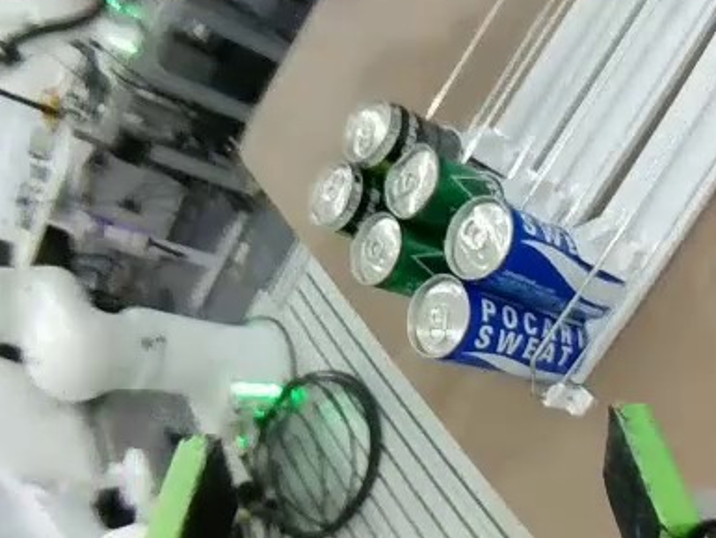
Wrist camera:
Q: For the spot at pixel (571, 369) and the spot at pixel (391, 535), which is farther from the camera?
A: the spot at pixel (391, 535)
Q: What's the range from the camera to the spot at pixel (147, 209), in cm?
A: approximately 332.5 cm
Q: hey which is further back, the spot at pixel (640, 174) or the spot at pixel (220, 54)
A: the spot at pixel (220, 54)
